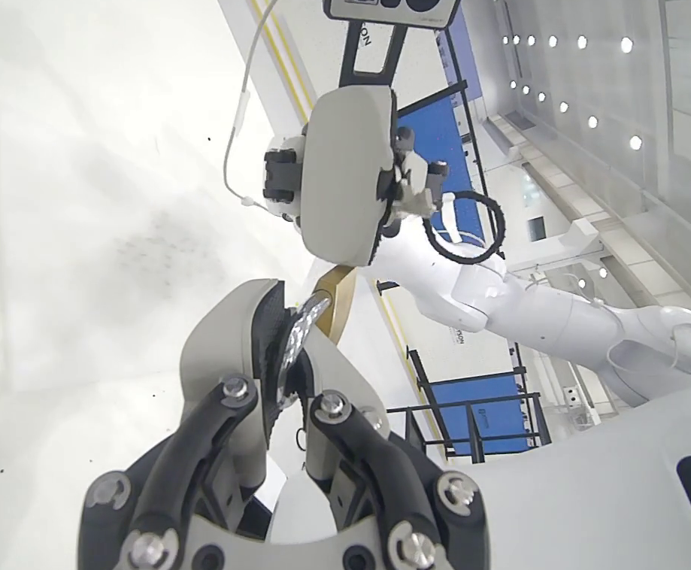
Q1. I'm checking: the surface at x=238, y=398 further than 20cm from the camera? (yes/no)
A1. no

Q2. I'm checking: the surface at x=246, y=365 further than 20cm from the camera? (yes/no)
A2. no

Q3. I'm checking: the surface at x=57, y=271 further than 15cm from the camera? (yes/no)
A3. yes

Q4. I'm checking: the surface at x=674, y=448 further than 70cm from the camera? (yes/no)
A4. no

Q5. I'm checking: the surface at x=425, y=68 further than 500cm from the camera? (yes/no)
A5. no

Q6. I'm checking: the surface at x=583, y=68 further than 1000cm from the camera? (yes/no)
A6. no

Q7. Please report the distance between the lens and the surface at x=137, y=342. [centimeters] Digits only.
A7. 28.5

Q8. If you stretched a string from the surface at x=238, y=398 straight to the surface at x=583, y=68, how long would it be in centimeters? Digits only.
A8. 790.7

